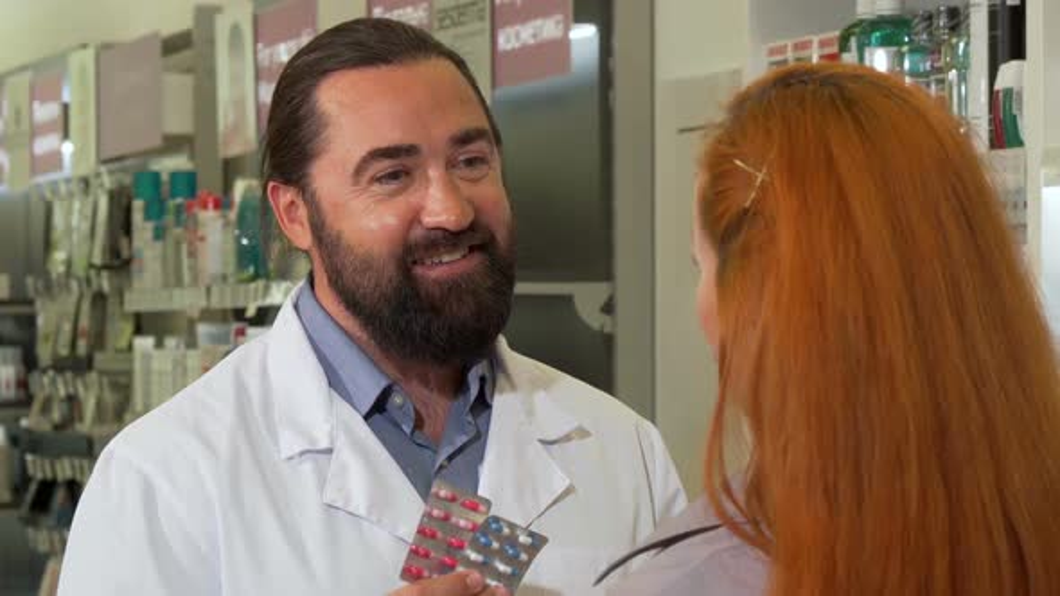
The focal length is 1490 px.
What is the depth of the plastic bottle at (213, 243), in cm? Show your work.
Endpoints: (210, 192), (212, 284)
Actual size ≈ 25.4 cm
Apparent size = √((212 - 210)² + (284 - 192)²) = 92 px
Depth = focal length × actual size / apparent size = 1490 × 25.4 / 92 = 411.4 cm
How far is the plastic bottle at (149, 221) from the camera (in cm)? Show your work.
Endpoints: (147, 170), (147, 288)
Actual size ≈ 36.8 cm
Apparent size = 288 - 170 = 118 px
Depth = focal length × actual size / apparent size = 1490 × 36.8 / 118 = 464.7 cm
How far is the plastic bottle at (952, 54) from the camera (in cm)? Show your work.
Endpoints: (955, 5), (954, 113)
Actual size ≈ 15.5 cm
Apparent size = √((955 - 954)² + (113 - 5)²) = 108 px
Depth = focal length × actual size / apparent size = 1490 × 15.5 / 108 = 213.8 cm
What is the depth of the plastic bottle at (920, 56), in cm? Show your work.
Endpoints: (923, 10), (927, 90)
Actual size ≈ 11.7 cm
Apparent size = √((927 - 923)² + (90 - 10)²) = 80 px
Depth = focal length × actual size / apparent size = 1490 × 11.7 / 80 = 217.9 cm
